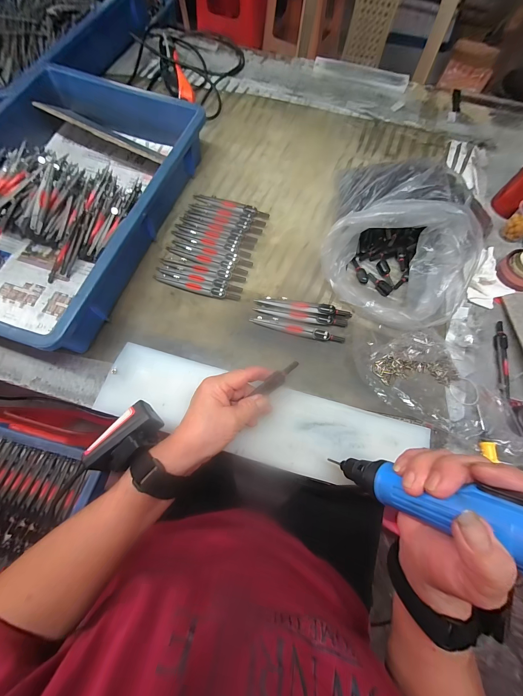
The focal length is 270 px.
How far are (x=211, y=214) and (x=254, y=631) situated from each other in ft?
1.642

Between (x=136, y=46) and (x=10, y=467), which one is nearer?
(x=10, y=467)

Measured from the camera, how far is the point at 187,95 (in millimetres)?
502

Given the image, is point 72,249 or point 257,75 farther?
point 257,75

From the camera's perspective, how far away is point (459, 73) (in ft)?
5.044

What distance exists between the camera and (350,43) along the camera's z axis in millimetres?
803

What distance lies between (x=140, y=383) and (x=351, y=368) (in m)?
0.271

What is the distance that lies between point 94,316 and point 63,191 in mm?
197

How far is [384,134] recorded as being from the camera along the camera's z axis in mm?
533

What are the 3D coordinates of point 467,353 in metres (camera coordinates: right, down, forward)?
(0.290, 0.007, 0.387)

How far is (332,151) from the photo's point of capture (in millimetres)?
509

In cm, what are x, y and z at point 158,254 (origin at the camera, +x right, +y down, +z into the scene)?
(-15.9, -14.3, 42.2)

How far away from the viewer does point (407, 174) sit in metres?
0.399

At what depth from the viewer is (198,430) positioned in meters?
0.246

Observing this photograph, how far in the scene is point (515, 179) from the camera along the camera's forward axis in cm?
44.3

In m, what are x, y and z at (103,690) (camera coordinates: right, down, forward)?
(-0.089, 0.193, 0.153)

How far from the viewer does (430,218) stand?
37.4 centimetres

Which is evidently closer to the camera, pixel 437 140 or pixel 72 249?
pixel 72 249

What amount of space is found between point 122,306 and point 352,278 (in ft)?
1.118

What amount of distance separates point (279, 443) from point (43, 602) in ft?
0.771

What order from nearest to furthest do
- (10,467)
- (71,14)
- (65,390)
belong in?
(65,390) < (10,467) < (71,14)

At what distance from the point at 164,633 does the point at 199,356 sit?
260 millimetres

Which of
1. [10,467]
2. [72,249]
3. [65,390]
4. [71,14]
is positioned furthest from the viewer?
[71,14]
